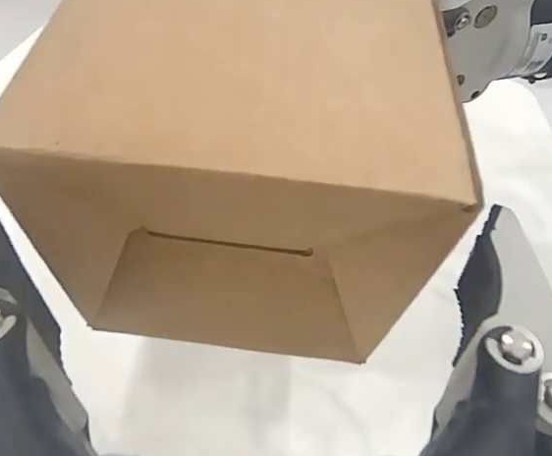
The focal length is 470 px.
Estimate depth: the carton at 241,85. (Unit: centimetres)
8.3 cm
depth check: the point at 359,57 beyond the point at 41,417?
yep
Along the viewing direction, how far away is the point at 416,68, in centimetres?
9.1 cm
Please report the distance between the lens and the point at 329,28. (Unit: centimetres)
9.5 cm
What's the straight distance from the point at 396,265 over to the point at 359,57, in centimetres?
4.1 cm
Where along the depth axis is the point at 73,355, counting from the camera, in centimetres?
26.3 cm
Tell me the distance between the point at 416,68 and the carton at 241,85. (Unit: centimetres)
3.5 cm
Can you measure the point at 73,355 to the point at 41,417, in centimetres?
21.3 cm
